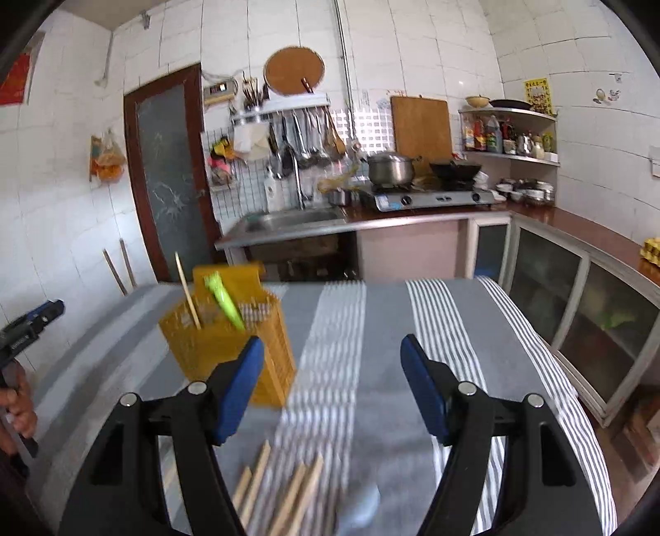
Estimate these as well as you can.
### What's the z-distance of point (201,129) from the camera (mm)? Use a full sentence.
In this image, the depth of point (201,129) is roughly 1271 millimetres.

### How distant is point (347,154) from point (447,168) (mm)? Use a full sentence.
Going straight from point (447,168) to point (347,154) covers 608 millimetres.

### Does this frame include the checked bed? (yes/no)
No.

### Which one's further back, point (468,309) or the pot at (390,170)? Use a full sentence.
From the camera's viewpoint, the farther of point (468,309) and the pot at (390,170) is the pot at (390,170).

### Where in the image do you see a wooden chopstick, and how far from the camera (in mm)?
(186,290), 326 millimetres

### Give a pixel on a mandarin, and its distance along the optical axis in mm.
This photo doesn't show any mandarin.

